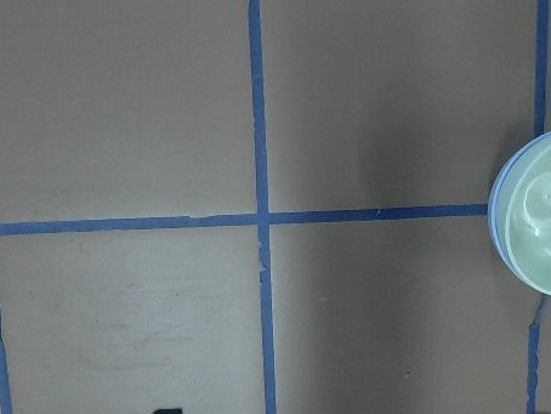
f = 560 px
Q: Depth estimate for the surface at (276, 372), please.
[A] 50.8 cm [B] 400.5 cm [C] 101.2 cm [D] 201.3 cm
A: [A]
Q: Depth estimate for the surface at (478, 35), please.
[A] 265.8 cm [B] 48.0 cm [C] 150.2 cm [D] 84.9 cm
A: [B]
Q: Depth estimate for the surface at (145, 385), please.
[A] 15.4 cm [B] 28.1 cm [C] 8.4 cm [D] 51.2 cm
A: [D]
